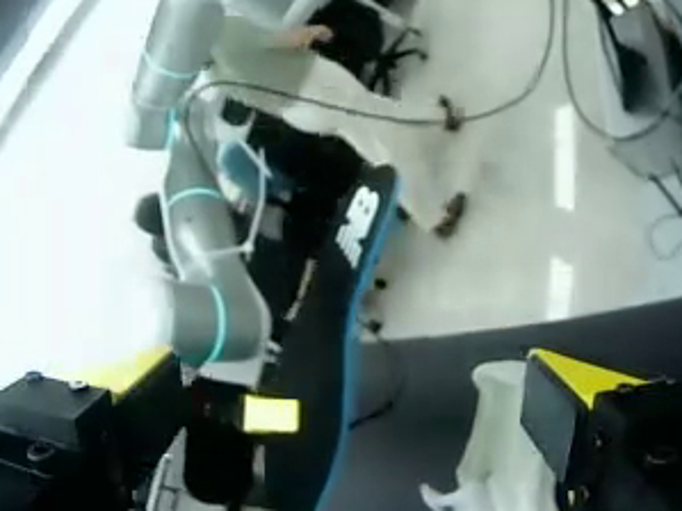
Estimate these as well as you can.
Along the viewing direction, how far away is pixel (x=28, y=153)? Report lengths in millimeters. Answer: 2788 mm
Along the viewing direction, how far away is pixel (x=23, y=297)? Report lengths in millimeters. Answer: 2658 mm
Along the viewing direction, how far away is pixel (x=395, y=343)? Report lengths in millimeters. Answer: 831 mm
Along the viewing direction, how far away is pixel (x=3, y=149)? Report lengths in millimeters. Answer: 2705 mm
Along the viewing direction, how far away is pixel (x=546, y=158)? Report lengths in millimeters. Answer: 1740 mm
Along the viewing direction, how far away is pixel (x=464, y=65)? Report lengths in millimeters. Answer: 2596 mm
